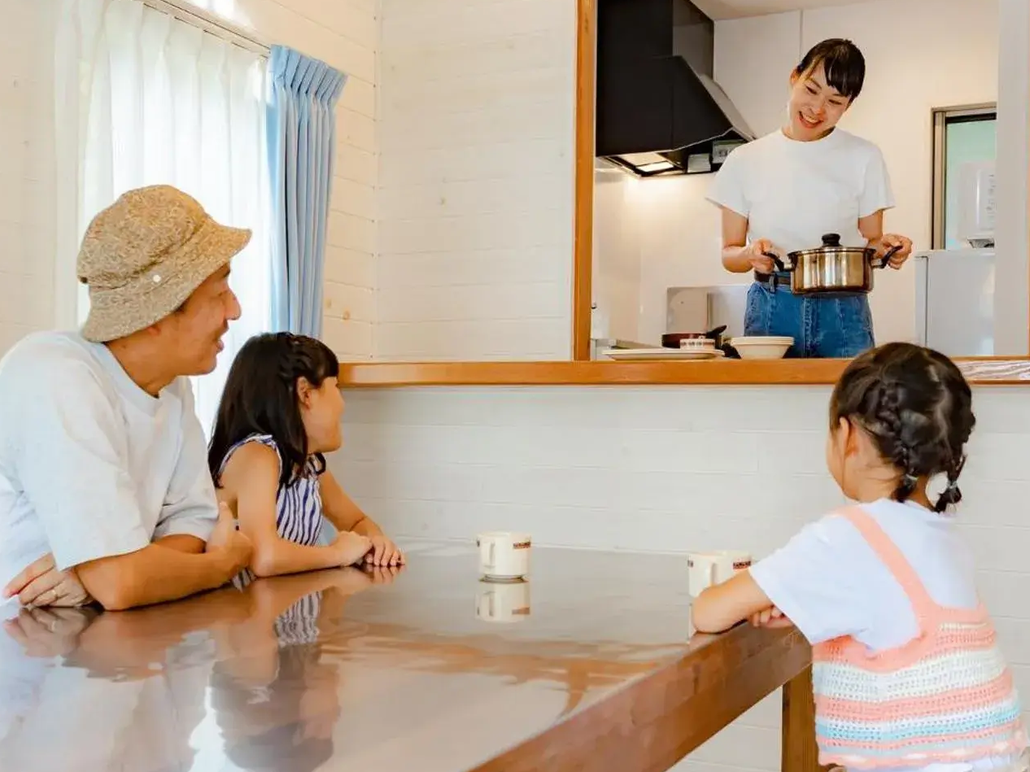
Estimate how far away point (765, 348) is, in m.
3.13
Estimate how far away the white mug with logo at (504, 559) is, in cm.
184.6
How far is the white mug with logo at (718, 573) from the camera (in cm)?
167.9
